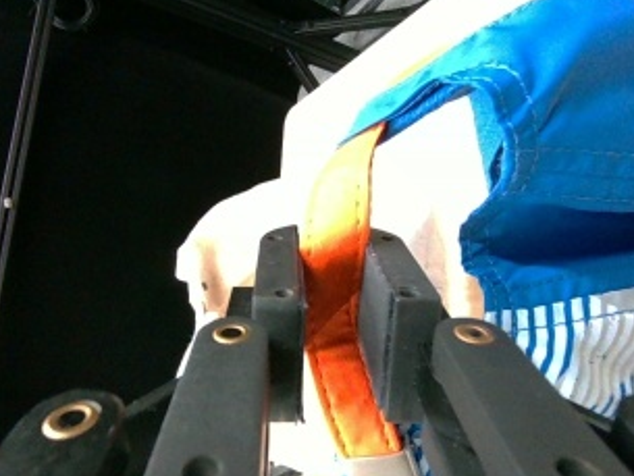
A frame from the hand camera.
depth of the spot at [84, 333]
Roughly 116.7 cm.
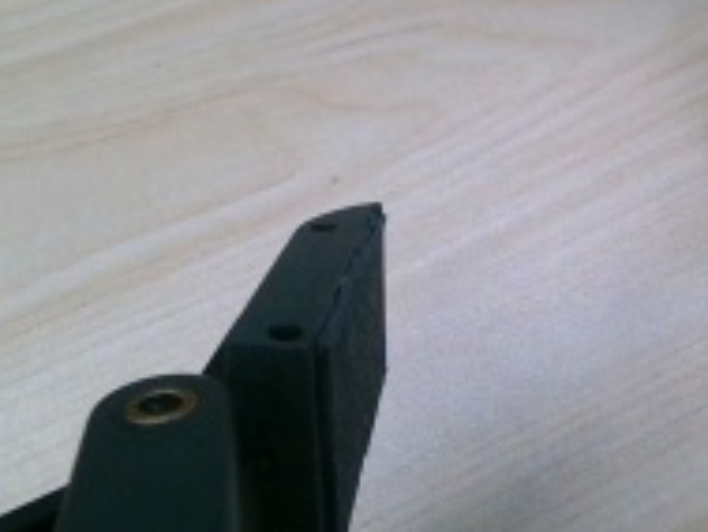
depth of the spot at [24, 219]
Roughly 17.9 cm.
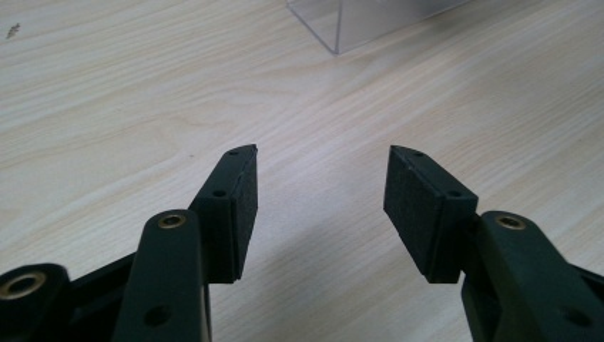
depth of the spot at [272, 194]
Roughly 14.4 cm.
